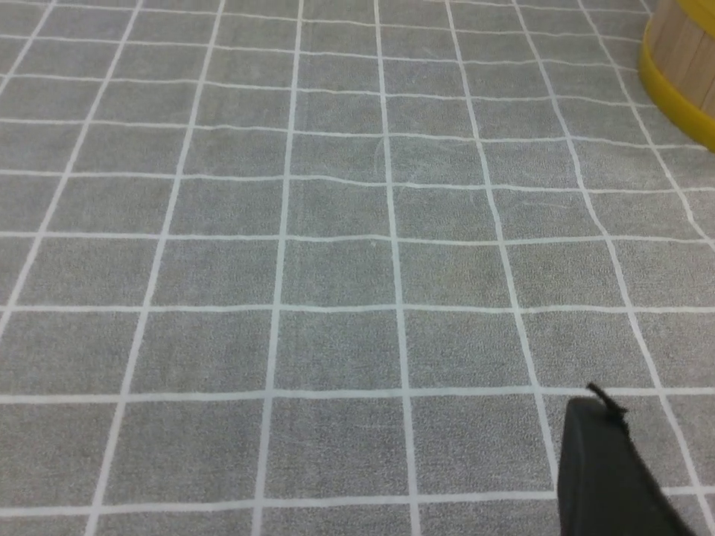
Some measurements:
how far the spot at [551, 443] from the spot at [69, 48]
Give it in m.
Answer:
I'd say 0.33 m.
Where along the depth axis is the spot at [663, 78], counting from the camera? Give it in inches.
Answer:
Its depth is about 15 in.
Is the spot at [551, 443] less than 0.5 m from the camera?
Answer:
yes
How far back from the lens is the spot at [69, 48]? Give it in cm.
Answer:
Approximately 38 cm.
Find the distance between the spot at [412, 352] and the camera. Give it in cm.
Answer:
Depth: 25 cm.
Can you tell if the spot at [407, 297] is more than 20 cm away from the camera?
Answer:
yes
